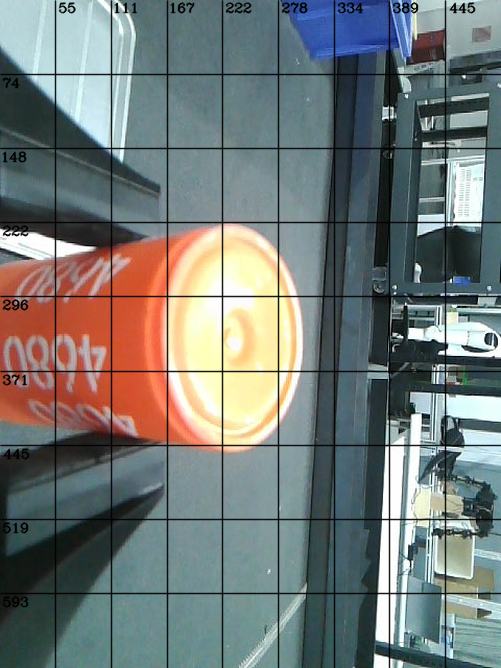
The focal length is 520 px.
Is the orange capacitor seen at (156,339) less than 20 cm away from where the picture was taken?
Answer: yes
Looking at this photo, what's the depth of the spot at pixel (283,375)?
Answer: In camera coordinates, the spot at pixel (283,375) has a depth of 10.6 cm.
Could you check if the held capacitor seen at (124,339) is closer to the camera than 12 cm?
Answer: yes
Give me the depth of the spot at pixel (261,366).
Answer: As far as I can tell, the spot at pixel (261,366) is 10.2 cm from the camera.
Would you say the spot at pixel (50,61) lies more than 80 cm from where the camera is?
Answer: no
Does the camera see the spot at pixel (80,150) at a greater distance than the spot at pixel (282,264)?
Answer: no
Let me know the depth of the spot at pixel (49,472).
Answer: From the lens, the spot at pixel (49,472) is about 8.2 cm away.
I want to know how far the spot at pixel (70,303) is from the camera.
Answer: The estimated depth of the spot at pixel (70,303) from the camera is 9.6 cm.
